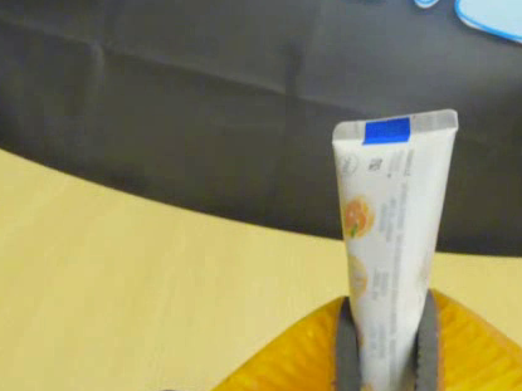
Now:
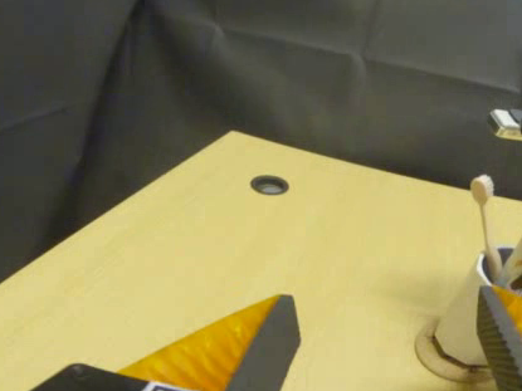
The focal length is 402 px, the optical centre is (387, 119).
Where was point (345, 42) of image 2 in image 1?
[87, 29]
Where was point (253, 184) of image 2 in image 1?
out of view
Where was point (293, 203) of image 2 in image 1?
out of view
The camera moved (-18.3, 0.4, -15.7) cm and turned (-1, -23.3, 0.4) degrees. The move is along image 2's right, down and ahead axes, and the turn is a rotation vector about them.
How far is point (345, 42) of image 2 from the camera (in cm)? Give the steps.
Match in image 1: (87, 29)
Lens distortion: too large to triangulate
Depth ≈ 89.2 cm
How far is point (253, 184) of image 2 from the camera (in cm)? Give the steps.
Match in image 1: out of view, so can't triangulate
Depth ≈ 63.0 cm
